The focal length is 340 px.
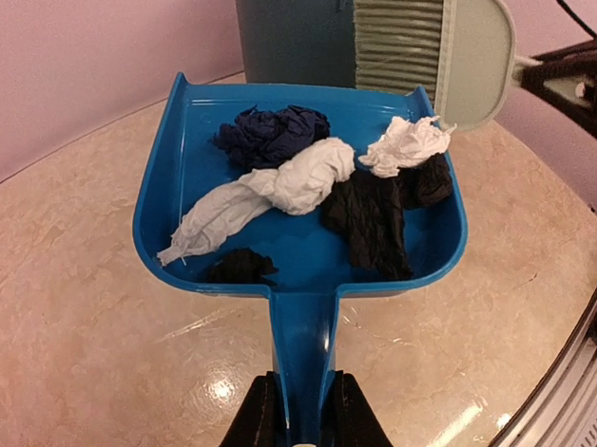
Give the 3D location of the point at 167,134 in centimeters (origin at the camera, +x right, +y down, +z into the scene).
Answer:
(-5.4, -3.7, 12.9)

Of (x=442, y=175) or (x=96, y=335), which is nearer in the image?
(x=442, y=175)

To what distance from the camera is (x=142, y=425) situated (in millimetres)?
265

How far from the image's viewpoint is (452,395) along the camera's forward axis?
0.292 metres

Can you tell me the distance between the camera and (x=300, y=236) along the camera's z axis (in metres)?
0.124

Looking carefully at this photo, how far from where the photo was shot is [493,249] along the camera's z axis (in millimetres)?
396

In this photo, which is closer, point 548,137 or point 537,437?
point 537,437

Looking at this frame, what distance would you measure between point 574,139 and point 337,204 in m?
0.656

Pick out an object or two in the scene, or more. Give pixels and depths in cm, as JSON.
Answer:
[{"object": "blue plastic dustpan", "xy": [175, 176], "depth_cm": 13.1}]

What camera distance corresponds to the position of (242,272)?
11.5cm

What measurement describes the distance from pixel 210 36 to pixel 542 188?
64.9 centimetres

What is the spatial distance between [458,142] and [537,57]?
35.8cm

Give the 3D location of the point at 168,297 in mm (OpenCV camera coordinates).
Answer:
(-143, 82, 347)

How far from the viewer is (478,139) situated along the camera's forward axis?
1.728 feet

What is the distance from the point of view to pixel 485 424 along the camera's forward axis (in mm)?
270

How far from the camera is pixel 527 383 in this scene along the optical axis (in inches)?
11.50

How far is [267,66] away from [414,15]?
0.194 m

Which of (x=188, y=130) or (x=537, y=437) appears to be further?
(x=537, y=437)
